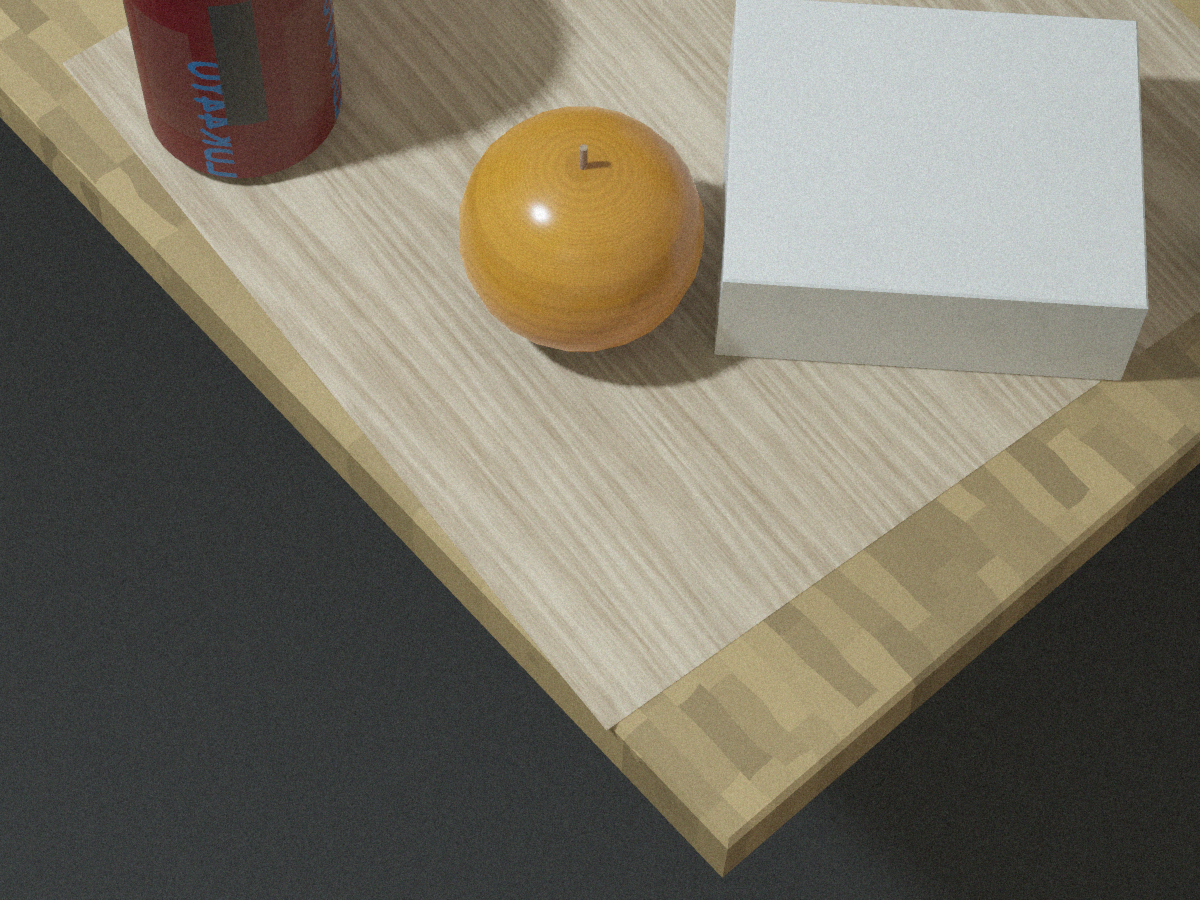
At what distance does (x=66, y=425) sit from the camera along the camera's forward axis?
1.615 meters

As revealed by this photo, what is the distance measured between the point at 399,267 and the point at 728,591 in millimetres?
157

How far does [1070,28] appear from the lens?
2.918 ft

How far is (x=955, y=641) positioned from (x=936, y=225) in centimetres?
13.0

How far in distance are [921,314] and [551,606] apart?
0.147 meters

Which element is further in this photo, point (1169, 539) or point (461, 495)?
point (1169, 539)

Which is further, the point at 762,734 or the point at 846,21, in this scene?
the point at 846,21

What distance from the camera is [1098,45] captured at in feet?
2.909

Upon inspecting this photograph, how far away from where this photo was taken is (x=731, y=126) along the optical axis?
869mm

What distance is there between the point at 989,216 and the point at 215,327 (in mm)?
255

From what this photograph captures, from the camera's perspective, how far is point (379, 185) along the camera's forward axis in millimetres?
911

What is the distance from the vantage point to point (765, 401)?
87.6cm

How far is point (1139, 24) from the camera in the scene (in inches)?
37.36

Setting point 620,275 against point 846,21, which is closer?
point 620,275

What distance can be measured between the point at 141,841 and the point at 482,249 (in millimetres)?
744

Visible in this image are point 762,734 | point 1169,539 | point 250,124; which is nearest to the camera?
point 762,734

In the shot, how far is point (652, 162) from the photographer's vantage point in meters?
0.838

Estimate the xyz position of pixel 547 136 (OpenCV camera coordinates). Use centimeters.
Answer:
(-1.6, -9.6, 83.8)

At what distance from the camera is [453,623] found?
5.122 ft

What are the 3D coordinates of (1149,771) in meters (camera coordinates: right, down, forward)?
(0.308, 0.180, 1.529)

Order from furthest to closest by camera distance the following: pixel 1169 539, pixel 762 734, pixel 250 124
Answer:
pixel 1169 539, pixel 250 124, pixel 762 734

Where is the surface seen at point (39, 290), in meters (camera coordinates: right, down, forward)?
(-0.340, -0.097, 1.658)

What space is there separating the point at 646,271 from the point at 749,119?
0.071m
